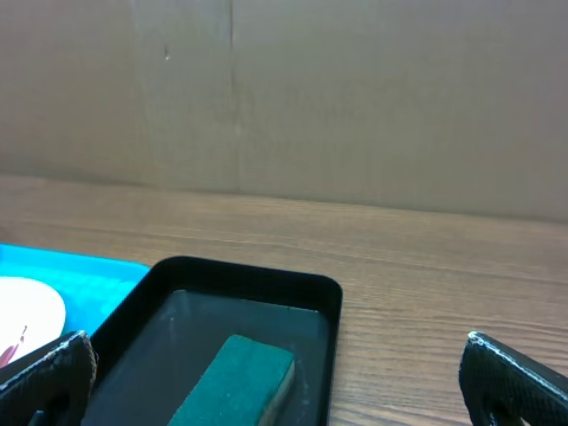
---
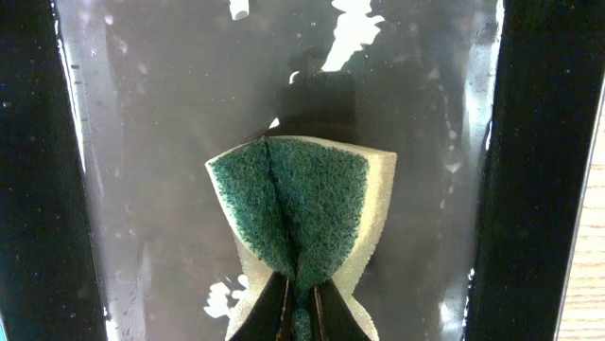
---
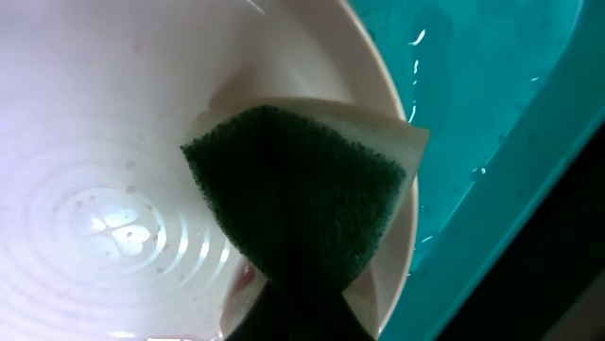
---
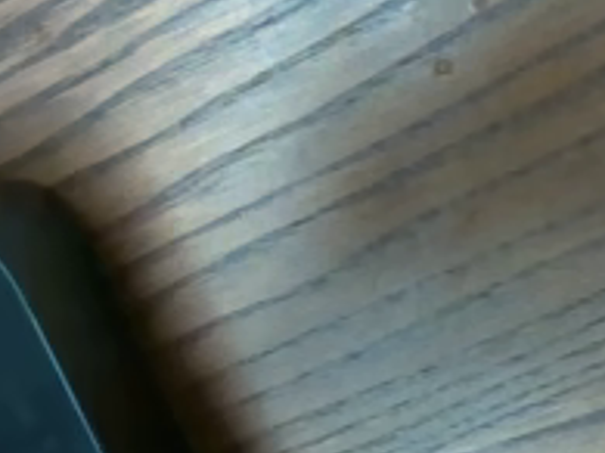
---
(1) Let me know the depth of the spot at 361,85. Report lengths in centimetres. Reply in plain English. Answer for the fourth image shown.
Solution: Relative to the camera, the spot at 361,85 sits at a depth of 19.6 cm.
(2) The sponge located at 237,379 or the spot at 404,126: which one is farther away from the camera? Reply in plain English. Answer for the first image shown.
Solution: From the camera's viewpoint, the farther of the sponge located at 237,379 and the spot at 404,126 is the spot at 404,126.
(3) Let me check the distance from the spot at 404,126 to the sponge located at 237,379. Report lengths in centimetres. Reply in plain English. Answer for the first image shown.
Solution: The straight-line distance between the spot at 404,126 and the sponge located at 237,379 is 42.1 cm.
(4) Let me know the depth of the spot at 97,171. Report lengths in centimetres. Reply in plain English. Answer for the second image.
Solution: Looking through the camera, the spot at 97,171 is about 13.4 cm away.
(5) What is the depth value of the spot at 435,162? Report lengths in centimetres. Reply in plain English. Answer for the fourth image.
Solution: The estimated depth of the spot at 435,162 from the camera is 19.7 cm.
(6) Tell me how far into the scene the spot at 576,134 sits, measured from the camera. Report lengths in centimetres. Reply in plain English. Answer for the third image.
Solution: The distance between the lens and the spot at 576,134 is 9.6 cm.
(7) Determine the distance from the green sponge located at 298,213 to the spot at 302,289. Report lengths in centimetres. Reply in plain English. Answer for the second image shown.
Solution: distance from the green sponge located at 298,213 to the spot at 302,289 is roughly 2.2 cm
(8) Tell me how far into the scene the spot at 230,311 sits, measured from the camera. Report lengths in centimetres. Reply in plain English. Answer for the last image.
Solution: From the lens, the spot at 230,311 is about 21.5 cm away.
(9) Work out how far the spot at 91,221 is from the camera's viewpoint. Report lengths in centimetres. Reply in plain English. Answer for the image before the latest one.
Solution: In camera coordinates, the spot at 91,221 has a depth of 9.9 cm.
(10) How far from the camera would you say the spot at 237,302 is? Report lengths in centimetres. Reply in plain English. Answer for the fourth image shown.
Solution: The camera sees the spot at 237,302 at a depth of 21.4 cm.
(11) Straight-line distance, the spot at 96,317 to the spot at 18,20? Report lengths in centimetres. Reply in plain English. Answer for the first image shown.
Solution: The 3D distance between the spot at 96,317 and the spot at 18,20 comes to 50.8 cm.
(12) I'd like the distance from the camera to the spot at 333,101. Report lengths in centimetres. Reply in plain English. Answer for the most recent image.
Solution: The camera's distance to the spot at 333,101 comes out to 19.8 cm.
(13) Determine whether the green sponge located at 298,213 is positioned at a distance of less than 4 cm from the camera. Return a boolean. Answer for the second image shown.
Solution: false
